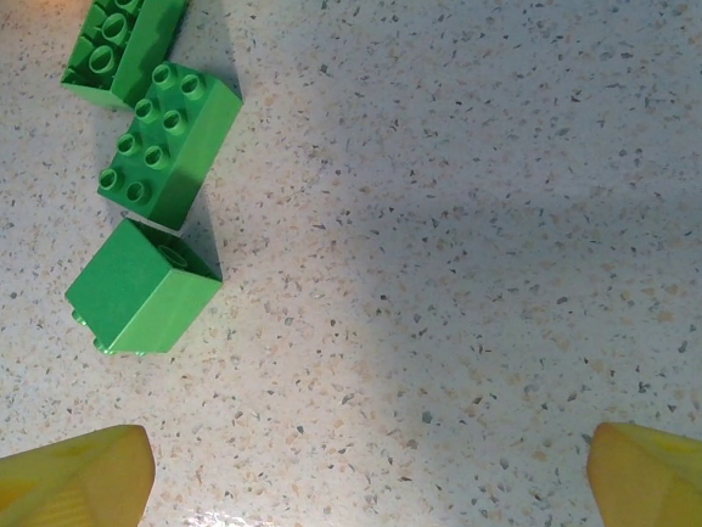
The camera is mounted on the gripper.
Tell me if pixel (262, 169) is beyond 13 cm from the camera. Yep
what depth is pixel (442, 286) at Roughly 16.7 cm
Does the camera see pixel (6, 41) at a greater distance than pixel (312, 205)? Yep
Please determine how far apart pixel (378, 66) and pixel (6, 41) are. Roughly 22.2 cm
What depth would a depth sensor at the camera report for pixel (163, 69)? Roughly 19.9 cm
